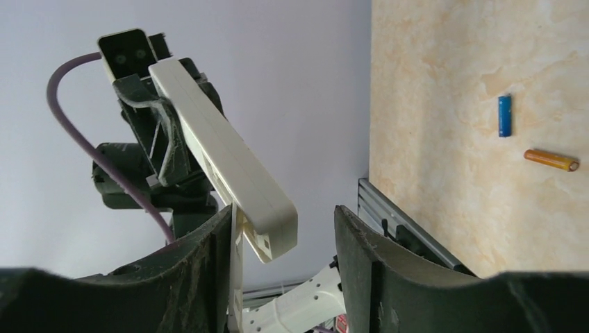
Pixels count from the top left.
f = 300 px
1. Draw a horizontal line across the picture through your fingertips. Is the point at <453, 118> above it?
Yes
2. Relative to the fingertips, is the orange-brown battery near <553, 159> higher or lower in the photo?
Higher
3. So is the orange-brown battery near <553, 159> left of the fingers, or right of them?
Right
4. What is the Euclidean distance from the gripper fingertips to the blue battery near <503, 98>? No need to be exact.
288 mm
